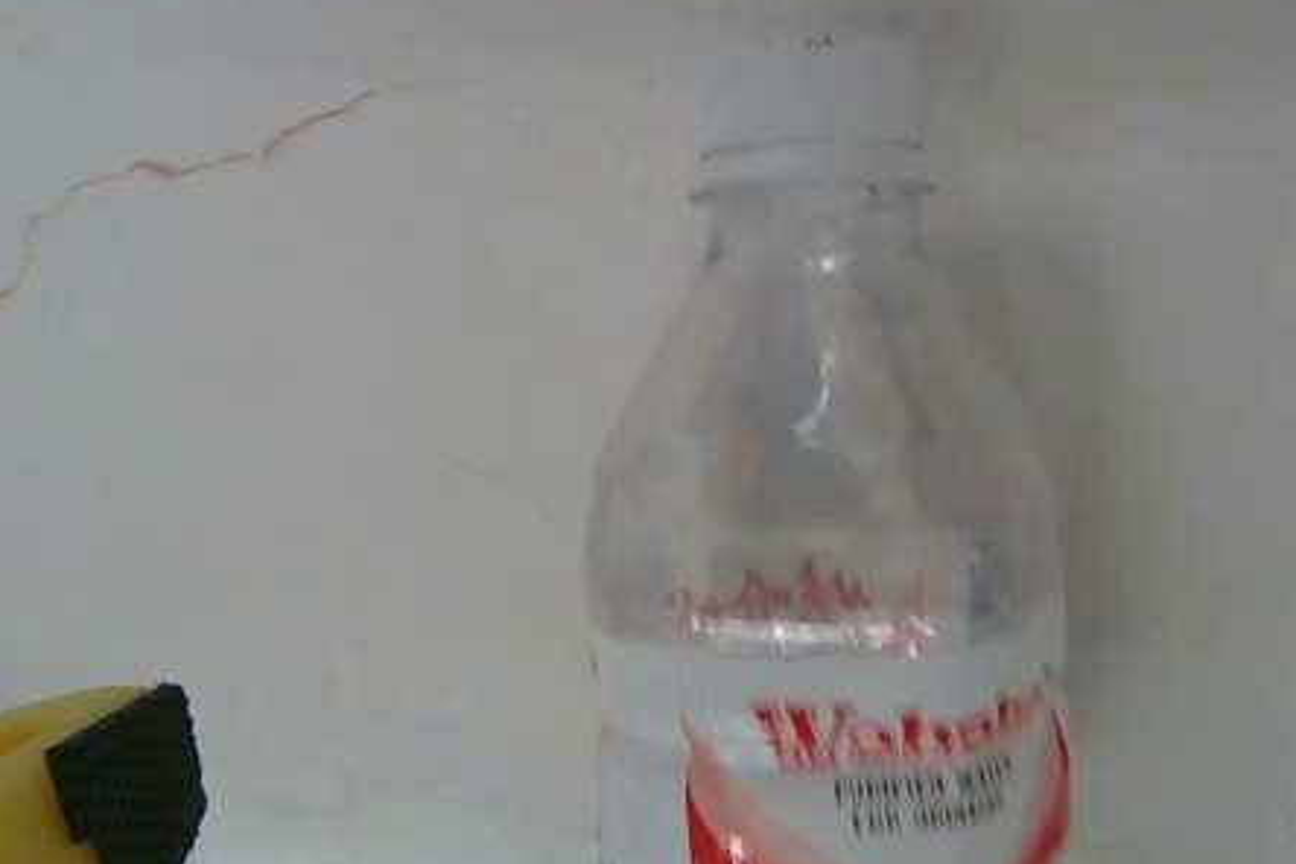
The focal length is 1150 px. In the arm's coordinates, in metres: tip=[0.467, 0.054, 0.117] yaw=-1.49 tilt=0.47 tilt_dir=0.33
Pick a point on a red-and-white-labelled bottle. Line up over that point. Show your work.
Red-and-white-labelled bottle: pixel (830, 658)
Going straight down, the gripper lands at: (789, 629)
Error right in the picture ≈ 0.004 m
Error up in the picture ≈ -0.003 m
Picture right, in the arm's axes = (cos(yaw), sin(yaw)) = (cos(-1.49), sin(-1.49)) = (0.081, -0.997)
Picture up, in the arm's axes = (-sin(yaw), cos(yaw)) = (0.997, 0.081)
Move = error right × picture right + error up × picture up = 0.004 × (0.081, -0.997) + (-0.003) × (0.997, 0.081) = (-0.003, -0.004) m
New position = tip + move = (0.467, 0.054) + (-0.003, -0.004) = (0.464, 0.050) m
Distance to move = √((-0.003)² + (-0.004)²) = 0.005 m
Lined up before the move (within 0.02 m)? 0.005 < 0.02, so yes
